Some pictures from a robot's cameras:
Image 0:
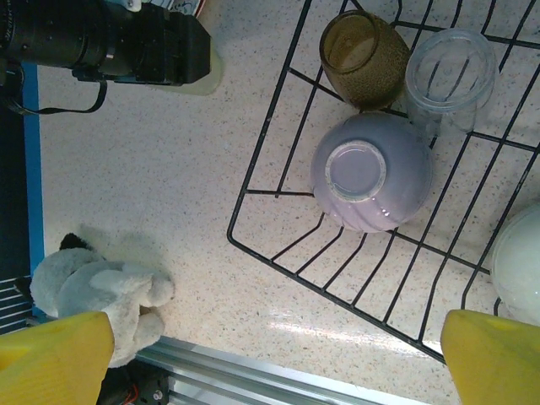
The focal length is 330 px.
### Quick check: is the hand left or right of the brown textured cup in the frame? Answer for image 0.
Left.

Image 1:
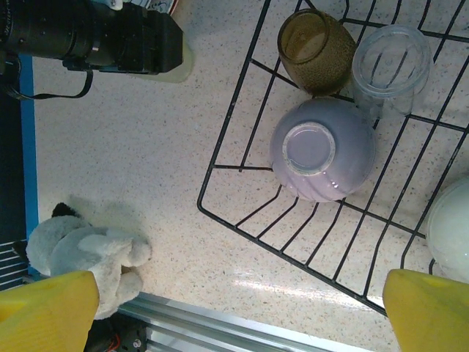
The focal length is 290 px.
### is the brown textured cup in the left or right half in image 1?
Right.

